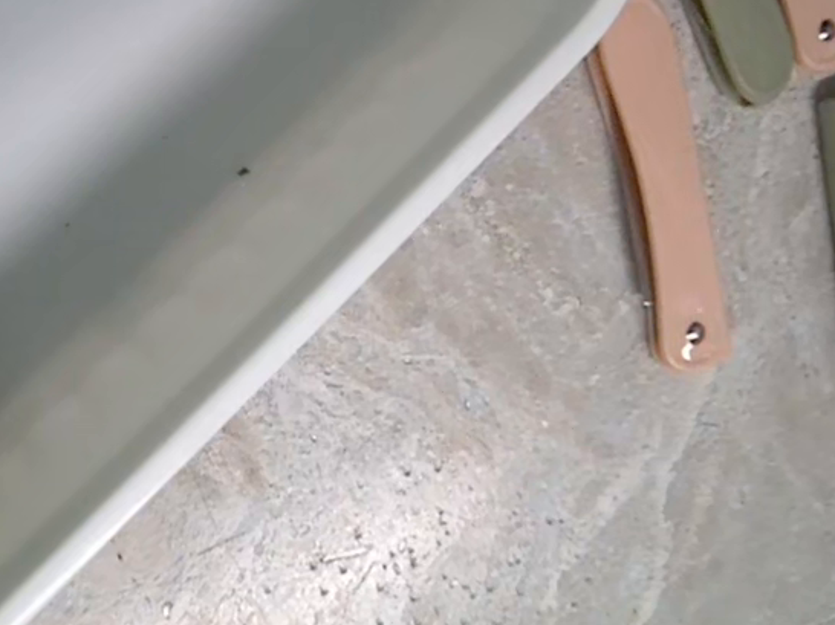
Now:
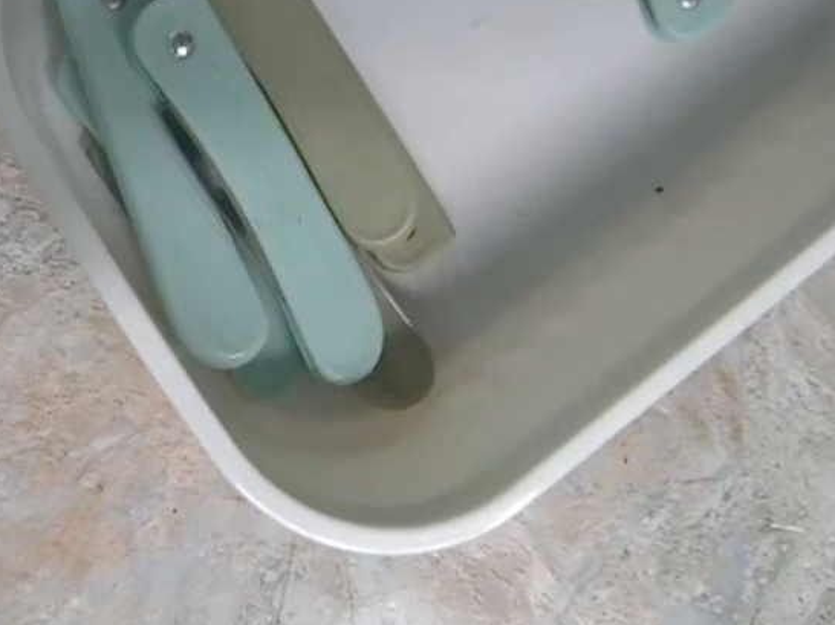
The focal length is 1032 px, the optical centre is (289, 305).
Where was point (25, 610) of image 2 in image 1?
out of view
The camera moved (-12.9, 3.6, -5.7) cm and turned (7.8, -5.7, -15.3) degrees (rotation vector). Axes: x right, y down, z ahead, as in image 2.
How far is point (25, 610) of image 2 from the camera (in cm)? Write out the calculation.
Match in image 1: out of view, so can't triangulate
Depth by eye ≈ 25.7 cm
